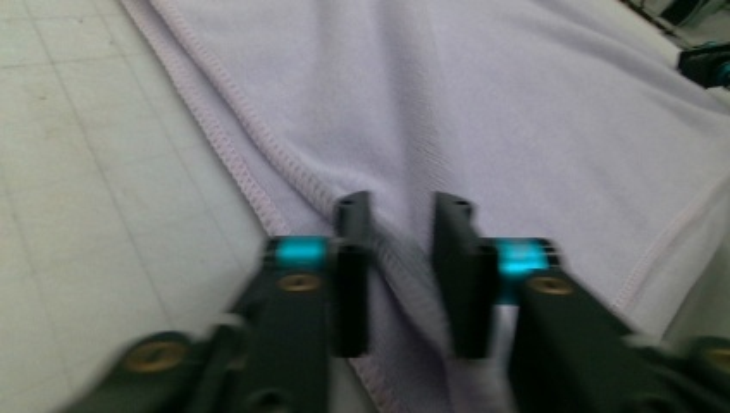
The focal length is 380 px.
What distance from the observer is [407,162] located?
0.130 metres

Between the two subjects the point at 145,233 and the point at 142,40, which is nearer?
the point at 145,233

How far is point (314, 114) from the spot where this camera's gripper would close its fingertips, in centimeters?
5.0

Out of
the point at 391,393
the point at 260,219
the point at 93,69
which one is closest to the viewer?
the point at 391,393

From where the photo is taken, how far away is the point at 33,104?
0.108m

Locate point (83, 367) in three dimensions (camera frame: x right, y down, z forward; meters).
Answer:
(-0.059, 0.034, 0.078)

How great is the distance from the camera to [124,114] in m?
0.116

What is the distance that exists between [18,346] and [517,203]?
0.155 m

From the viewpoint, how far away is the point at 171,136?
11.7cm

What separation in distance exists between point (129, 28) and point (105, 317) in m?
0.111

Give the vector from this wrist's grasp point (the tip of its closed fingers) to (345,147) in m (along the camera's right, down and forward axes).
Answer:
(-0.016, -0.027, 0.008)

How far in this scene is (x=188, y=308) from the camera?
9.0 centimetres

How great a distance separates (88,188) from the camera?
3.91 inches

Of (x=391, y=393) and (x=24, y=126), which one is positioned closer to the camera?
(x=391, y=393)

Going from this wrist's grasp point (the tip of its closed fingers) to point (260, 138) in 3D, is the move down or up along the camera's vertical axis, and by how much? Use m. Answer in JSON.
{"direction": "up", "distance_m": 0.027}

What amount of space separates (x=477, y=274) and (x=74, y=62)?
0.141 metres

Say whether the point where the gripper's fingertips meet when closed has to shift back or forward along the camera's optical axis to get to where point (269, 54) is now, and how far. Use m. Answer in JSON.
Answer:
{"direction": "forward", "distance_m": 0.031}

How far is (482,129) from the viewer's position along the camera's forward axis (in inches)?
6.89

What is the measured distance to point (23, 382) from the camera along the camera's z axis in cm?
7.3

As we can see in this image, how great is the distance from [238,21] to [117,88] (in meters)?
0.057

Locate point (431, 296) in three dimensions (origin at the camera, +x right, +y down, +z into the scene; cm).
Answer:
(1.6, 2.2, 9.2)

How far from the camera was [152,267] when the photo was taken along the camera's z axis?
9.3 cm

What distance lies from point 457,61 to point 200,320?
0.177 m

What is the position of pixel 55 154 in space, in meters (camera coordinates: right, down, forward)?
(-0.085, -0.014, 0.102)

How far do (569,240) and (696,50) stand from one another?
24.6 centimetres

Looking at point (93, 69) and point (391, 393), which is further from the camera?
point (93, 69)

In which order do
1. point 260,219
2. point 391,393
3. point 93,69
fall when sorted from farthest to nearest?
point 93,69, point 260,219, point 391,393
